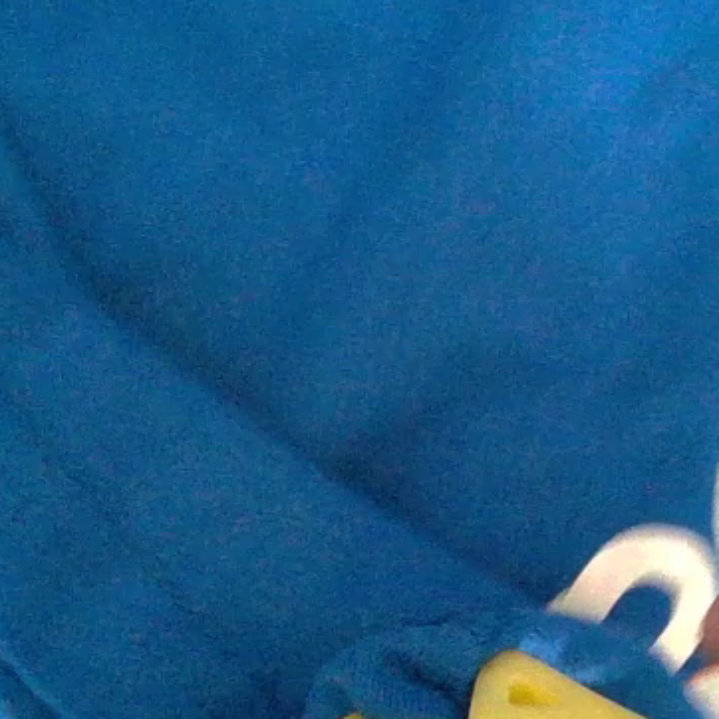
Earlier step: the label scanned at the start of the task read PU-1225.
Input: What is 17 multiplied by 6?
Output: 17 multiplied by 6 is 102.
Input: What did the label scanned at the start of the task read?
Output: The label read PU-1225.
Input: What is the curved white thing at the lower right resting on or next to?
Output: The curved white thing is next to the blue fabric.
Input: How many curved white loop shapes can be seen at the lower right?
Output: There is one curved white loop shape.
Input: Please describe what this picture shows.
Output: A close view of wrinkled blue fabric fills most of the picture, with a curved white object and part of a yellow piece near the lower right.
